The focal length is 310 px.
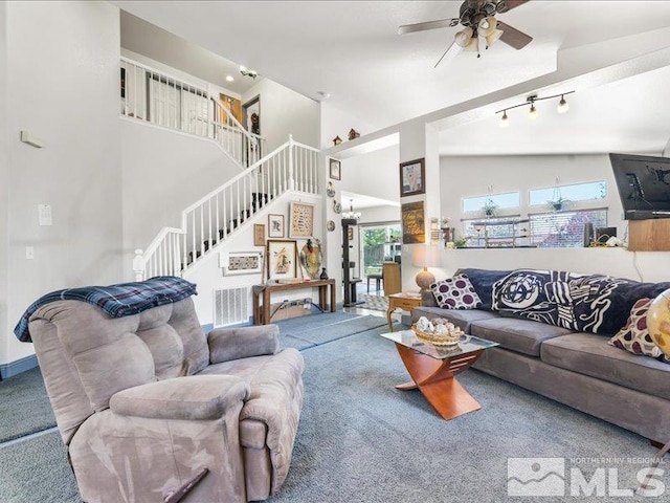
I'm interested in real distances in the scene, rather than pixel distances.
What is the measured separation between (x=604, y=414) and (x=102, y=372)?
2.84 metres

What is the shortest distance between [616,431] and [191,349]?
2.73m

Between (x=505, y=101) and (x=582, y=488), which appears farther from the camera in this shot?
(x=505, y=101)

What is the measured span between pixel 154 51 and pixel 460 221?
820cm

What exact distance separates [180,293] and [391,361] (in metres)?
2.12

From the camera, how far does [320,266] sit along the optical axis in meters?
5.73

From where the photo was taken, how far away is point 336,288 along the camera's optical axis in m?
5.94

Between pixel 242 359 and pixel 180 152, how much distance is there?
14.1 ft

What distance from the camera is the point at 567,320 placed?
2.68 metres

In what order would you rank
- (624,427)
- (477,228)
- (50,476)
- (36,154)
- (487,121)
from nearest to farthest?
(50,476) < (624,427) < (36,154) < (487,121) < (477,228)

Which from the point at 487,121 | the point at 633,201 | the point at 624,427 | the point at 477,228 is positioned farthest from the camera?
the point at 477,228

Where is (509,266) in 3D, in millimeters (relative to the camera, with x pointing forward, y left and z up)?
(3707, -2090, -182)

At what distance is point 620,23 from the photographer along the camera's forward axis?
110 inches

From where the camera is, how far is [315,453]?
69.2 inches

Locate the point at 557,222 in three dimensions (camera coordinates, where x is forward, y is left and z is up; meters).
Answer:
(7.29, -5.25, 0.68)

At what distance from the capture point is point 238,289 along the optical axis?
4.65 meters

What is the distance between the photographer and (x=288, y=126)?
6805mm

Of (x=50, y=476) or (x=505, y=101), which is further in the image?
(x=505, y=101)

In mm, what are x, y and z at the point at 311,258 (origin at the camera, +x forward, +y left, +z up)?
(5551, 423, -122)

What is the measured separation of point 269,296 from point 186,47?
5.39 meters

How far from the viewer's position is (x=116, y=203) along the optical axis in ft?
14.1

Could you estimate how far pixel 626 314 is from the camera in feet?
7.75

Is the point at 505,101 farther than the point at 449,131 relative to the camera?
No
